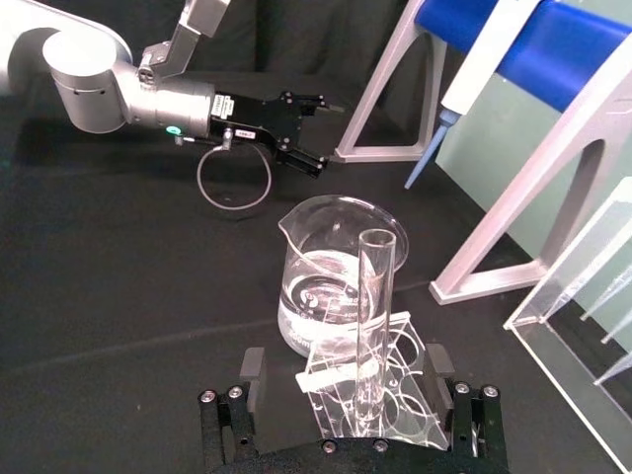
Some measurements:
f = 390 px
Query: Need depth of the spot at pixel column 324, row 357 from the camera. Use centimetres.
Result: 32.0 cm
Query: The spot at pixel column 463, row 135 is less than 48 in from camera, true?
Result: yes
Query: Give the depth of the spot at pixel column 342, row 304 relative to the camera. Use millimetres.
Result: 286 mm
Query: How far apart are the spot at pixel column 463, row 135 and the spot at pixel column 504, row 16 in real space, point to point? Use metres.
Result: 0.673 m
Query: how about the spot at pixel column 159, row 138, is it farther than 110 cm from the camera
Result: no
